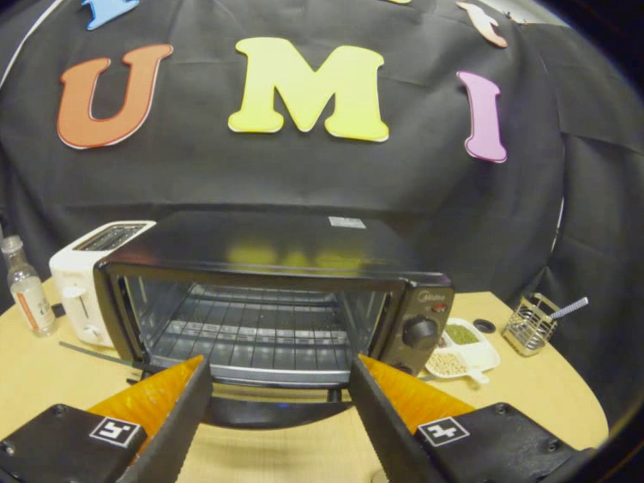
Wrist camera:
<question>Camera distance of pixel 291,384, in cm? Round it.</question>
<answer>27 centimetres</answer>
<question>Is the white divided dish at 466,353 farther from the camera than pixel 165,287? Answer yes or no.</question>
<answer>Yes</answer>
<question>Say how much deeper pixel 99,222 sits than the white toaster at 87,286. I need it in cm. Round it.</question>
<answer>22 centimetres</answer>
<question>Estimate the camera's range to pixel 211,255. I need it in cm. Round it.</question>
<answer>22 centimetres</answer>
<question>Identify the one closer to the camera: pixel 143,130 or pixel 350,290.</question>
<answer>Pixel 350,290</answer>
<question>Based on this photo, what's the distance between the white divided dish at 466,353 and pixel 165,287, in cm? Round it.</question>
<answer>46 centimetres</answer>
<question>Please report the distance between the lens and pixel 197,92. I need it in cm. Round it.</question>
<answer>45 centimetres</answer>
